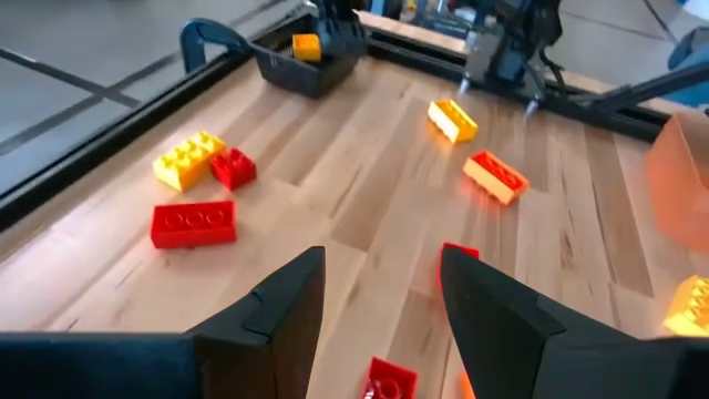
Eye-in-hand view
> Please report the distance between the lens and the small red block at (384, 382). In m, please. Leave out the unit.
0.234
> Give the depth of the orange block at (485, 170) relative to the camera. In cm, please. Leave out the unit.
39.9
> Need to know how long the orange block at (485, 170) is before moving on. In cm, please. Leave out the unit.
6.9
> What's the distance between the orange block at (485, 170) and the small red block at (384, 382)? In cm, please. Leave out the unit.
25.8
